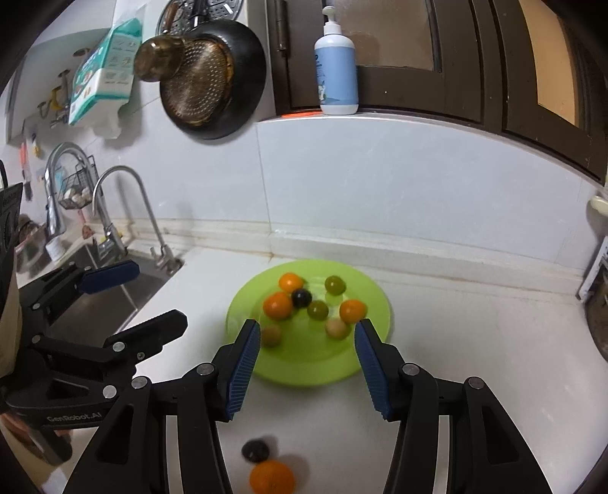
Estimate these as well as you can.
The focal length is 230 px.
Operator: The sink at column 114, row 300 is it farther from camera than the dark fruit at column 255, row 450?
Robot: yep
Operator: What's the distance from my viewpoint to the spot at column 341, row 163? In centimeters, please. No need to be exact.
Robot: 32cm
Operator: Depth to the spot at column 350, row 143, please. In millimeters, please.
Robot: 296mm
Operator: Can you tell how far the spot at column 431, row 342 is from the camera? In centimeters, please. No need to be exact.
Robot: 26cm
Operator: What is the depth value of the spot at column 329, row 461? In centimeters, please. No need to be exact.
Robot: 16cm
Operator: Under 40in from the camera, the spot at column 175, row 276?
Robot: yep
